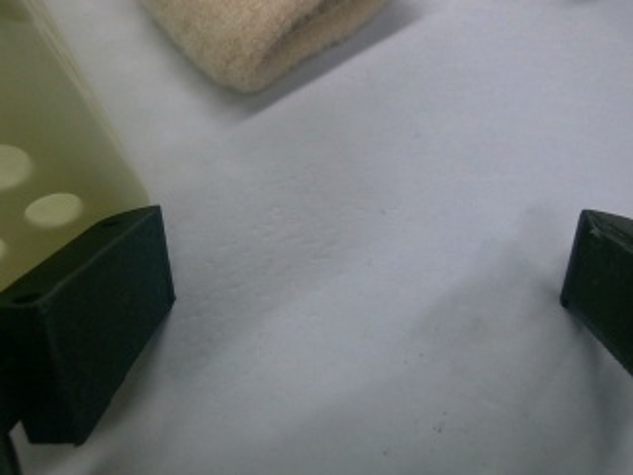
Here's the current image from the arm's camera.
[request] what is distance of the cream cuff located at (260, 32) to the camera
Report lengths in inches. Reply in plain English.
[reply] Measured from the camera, the cream cuff located at (260, 32) is 4.3 inches away.
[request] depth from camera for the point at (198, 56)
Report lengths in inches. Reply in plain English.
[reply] Seen from the camera, the point at (198, 56) lies at a depth of 4.6 inches.
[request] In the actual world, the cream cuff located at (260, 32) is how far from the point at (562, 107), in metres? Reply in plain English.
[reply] Measured point to point, the cream cuff located at (260, 32) and the point at (562, 107) are 0.086 metres apart.
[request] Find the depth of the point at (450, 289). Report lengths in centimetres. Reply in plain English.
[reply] Looking through the camera, the point at (450, 289) is about 9.8 centimetres away.
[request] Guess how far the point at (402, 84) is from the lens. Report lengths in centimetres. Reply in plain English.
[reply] From the viewpoint of this photo, the point at (402, 84) is 12.3 centimetres away.
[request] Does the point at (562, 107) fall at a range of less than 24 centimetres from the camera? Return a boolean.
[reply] True
